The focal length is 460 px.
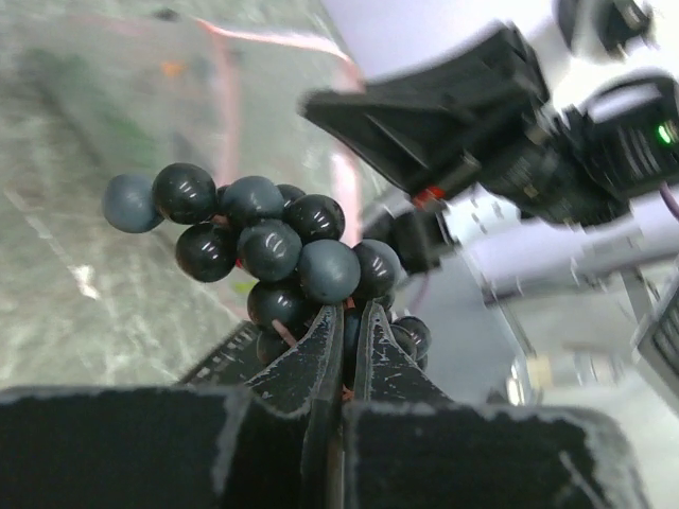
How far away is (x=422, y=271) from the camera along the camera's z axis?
0.583 m

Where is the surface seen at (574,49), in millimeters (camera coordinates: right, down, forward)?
(121, -106, 225)

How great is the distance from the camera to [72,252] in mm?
415

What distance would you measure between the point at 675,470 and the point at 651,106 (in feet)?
4.673

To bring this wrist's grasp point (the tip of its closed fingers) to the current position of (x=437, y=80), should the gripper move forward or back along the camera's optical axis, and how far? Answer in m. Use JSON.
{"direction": "forward", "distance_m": 0.100}

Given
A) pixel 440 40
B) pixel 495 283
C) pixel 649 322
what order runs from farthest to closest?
pixel 495 283 → pixel 440 40 → pixel 649 322

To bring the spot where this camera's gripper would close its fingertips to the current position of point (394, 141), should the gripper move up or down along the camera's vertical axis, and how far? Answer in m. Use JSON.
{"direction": "up", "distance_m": 0.083}

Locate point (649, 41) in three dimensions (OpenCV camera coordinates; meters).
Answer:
(0.150, -0.103, 0.208)

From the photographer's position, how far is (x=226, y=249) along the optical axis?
6.02 inches

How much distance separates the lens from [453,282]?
84.9 centimetres

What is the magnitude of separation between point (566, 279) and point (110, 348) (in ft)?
2.404

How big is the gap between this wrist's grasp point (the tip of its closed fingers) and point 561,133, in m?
0.198

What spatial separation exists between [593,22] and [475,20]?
0.562 meters

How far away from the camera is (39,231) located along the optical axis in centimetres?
40.2

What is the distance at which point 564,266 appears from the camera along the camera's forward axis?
2.707 feet

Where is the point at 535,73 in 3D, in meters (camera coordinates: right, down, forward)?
(0.103, -0.095, 0.231)

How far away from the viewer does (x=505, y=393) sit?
0.870 meters

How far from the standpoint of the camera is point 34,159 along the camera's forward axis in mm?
415

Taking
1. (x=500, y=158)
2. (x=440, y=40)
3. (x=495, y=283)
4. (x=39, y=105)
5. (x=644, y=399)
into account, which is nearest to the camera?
(x=500, y=158)

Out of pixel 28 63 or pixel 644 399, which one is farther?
pixel 644 399

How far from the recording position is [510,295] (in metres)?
0.881

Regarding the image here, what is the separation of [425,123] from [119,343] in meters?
0.331

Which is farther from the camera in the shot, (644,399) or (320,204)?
(644,399)

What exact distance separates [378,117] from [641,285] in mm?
737

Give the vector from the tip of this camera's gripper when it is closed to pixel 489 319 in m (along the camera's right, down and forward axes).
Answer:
(0.300, 0.115, 0.760)

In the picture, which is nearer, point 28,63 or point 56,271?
point 56,271

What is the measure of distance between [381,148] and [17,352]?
1.046 feet
